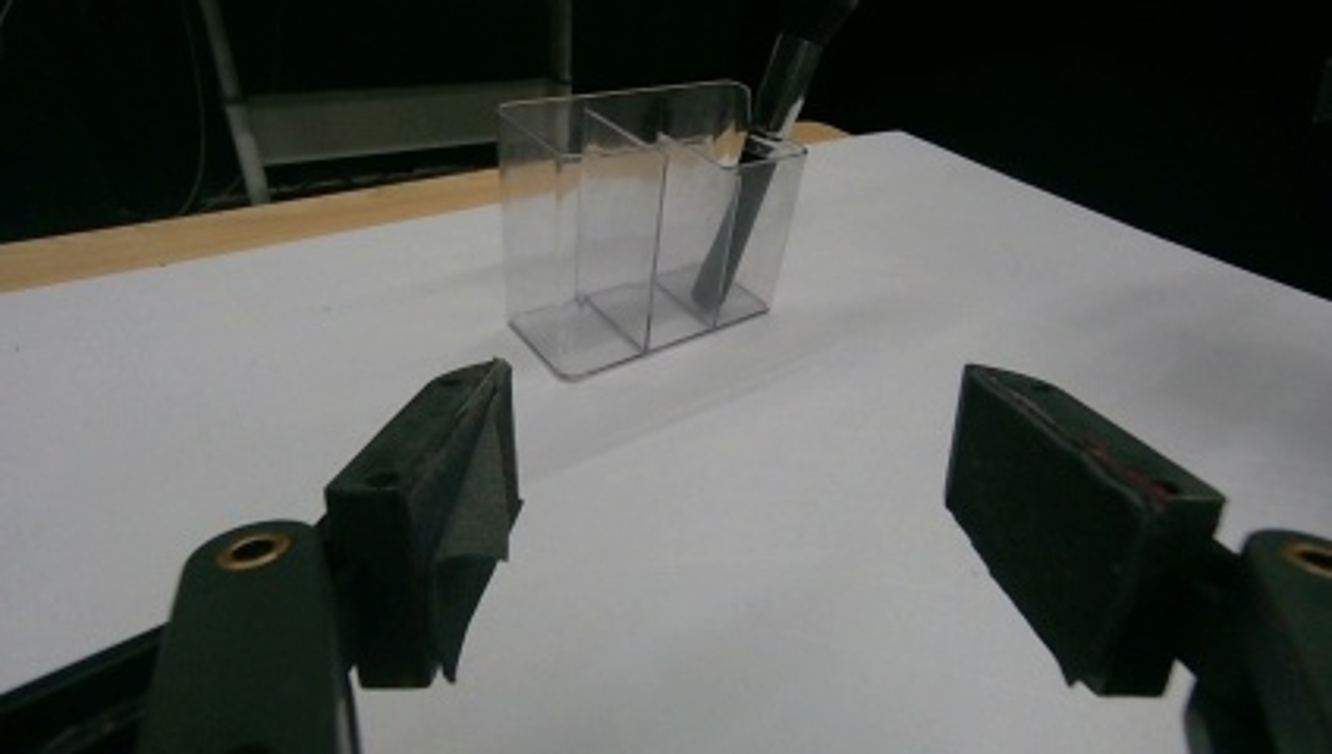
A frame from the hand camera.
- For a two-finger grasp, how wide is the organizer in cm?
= 13.1
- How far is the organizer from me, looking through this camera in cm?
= 26.5
